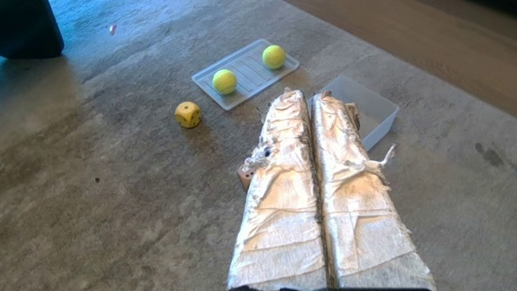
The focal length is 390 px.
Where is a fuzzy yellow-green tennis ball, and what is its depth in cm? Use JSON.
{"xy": [224, 78], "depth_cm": 102.8}
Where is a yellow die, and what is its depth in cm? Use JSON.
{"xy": [187, 110], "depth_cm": 96.9}
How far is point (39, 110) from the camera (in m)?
1.084
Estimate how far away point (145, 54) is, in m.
1.228
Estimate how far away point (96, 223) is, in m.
0.830
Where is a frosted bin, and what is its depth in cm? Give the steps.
Location: (378, 110)
Endpoints: (341, 75), (386, 133)
Size in the image = sqrt((386 - 341)^2 + (133 - 75)^2) = 73 px
Actual size ≈ 18.6 cm
Depth = focal length * actual size / size in the image = 390 * 18.6 / 73 = 99.4 cm
